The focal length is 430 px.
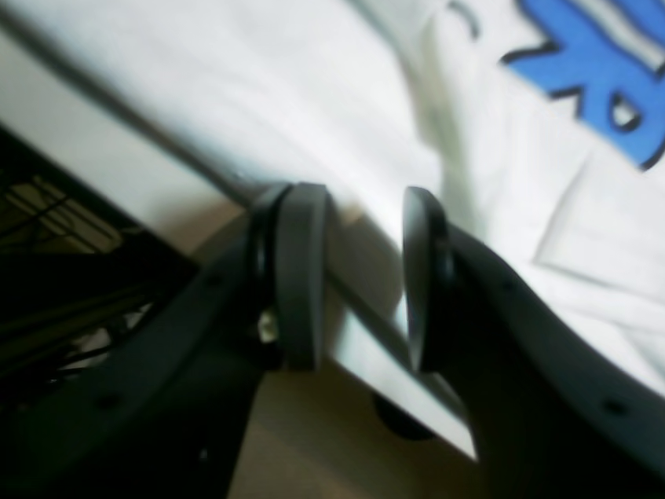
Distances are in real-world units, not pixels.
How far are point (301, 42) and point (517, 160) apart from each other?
7.6 cm

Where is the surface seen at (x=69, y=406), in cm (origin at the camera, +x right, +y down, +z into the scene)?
(-3.4, 2.0, 5.8)

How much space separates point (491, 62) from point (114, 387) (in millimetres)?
143

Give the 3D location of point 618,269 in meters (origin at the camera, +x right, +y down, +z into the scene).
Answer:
(0.097, 0.007, 0.140)

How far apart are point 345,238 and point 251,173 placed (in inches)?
1.34

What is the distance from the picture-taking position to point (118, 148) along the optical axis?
0.405 feet

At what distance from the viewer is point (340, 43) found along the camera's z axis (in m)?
0.134

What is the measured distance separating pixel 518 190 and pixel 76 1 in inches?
5.40

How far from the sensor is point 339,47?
0.134 metres

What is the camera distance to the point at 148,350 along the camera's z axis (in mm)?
68

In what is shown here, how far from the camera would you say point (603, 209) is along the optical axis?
0.454 ft

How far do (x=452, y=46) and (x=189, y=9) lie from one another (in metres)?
0.081

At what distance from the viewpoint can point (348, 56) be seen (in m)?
0.135

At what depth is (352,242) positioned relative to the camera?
0.417 ft

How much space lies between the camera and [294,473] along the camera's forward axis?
2.874ft

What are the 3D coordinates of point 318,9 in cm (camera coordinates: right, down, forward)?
(-0.4, -7.3, 13.2)

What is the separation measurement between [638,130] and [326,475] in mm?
907

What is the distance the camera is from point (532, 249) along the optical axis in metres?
0.133
